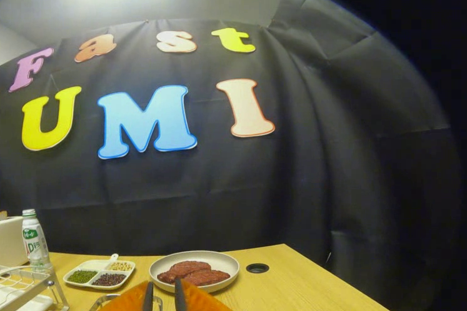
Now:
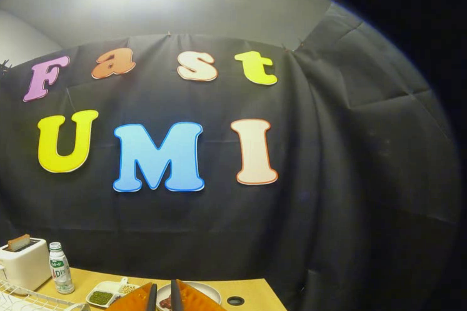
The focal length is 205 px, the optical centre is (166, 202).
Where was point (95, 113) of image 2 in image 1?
[78, 88]
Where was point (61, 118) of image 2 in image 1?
[45, 98]
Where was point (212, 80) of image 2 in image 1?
[192, 51]
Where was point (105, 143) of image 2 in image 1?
[89, 114]
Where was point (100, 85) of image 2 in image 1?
[83, 66]
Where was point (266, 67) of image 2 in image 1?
[243, 39]
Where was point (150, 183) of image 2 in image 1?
[137, 146]
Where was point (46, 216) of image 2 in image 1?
[30, 197]
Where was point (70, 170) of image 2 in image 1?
[53, 144]
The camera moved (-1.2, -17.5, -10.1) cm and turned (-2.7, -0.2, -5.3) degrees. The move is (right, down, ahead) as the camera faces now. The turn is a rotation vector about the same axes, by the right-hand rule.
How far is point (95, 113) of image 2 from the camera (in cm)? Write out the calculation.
In image 1: (78, 88)
Lens distortion: too large to triangulate
Estimated depth ≈ 74.5 cm
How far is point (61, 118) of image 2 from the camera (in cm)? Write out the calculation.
In image 1: (45, 98)
Lens distortion: too large to triangulate
Estimated depth ≈ 74.8 cm
